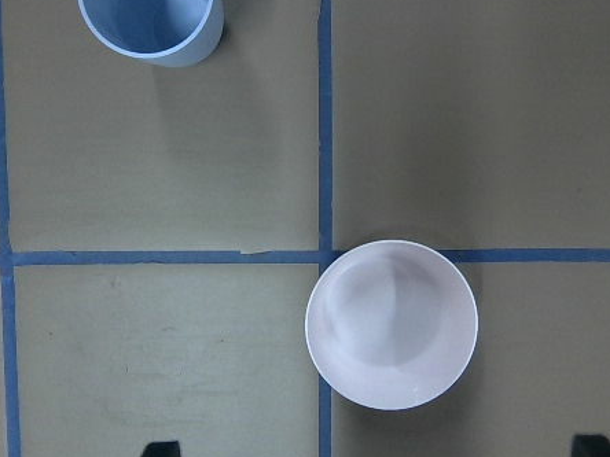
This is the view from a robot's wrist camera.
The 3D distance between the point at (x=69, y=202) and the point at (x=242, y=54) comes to 17.0 centimetres.
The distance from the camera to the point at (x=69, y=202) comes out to 48.2 centimetres.
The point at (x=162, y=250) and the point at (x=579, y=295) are 31.8 centimetres apart.
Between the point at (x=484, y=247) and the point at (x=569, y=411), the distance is 14.5 centimetres.
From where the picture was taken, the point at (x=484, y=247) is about 47.8 centimetres away.
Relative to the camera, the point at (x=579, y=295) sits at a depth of 48.0 centimetres.
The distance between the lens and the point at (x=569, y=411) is 48.9 centimetres.
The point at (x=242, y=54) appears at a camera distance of 47.0 centimetres.
